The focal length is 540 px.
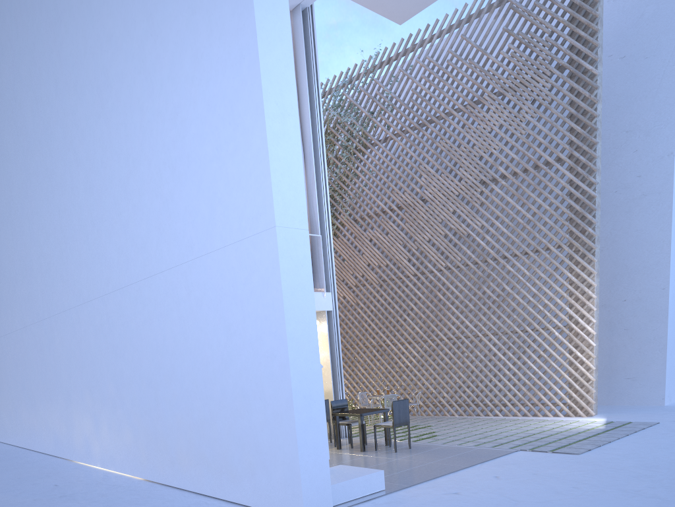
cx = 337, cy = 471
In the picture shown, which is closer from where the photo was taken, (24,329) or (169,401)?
(169,401)

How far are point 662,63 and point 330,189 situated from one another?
145 inches

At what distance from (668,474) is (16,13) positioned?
5.72 m

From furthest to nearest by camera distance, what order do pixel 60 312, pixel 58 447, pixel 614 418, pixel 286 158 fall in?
pixel 58 447, pixel 614 418, pixel 60 312, pixel 286 158

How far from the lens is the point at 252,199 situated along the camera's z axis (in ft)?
8.26

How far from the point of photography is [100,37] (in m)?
3.28

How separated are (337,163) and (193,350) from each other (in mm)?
4849

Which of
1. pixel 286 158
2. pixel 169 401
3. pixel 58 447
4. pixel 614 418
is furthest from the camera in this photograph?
pixel 58 447

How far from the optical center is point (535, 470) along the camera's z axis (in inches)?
134

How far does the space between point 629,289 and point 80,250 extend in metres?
5.42

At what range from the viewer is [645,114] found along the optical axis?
215 inches

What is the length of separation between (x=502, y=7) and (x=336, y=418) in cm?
438

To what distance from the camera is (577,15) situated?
15.8 feet

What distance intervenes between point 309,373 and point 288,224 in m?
0.67

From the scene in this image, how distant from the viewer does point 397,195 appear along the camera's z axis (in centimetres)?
634

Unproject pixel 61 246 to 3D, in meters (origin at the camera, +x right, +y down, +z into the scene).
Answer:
(-2.28, -1.86, 4.48)

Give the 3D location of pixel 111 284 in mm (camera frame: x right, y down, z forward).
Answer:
(-1618, -1343, 3886)

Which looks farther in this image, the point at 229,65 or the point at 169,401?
the point at 169,401

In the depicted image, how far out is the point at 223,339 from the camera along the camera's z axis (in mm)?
2941

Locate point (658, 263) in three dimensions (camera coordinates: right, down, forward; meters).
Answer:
(3.33, -2.16, 5.62)

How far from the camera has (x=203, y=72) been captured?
2.60 meters

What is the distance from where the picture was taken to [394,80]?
6.14m

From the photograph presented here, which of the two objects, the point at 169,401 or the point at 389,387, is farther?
the point at 389,387
